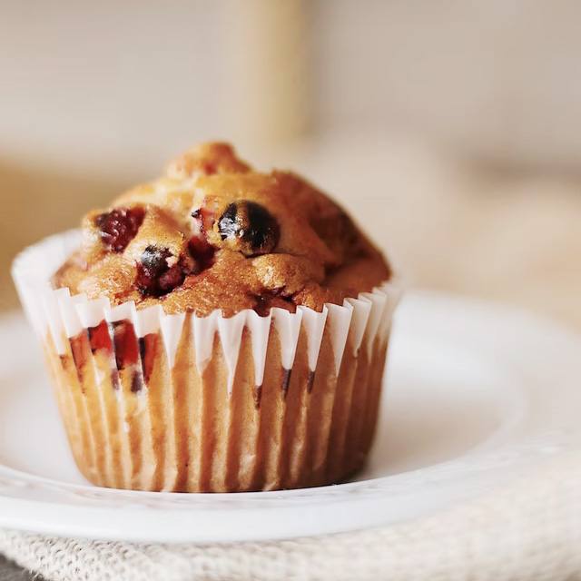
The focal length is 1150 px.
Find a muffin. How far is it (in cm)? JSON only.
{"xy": [214, 331], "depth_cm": 20.0}
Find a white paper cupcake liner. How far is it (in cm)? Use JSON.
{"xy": [208, 337], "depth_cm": 20.0}
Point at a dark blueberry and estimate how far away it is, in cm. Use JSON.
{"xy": [249, 228], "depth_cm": 20.8}
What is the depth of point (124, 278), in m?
0.20
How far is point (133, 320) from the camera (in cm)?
20.0
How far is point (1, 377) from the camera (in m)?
0.27
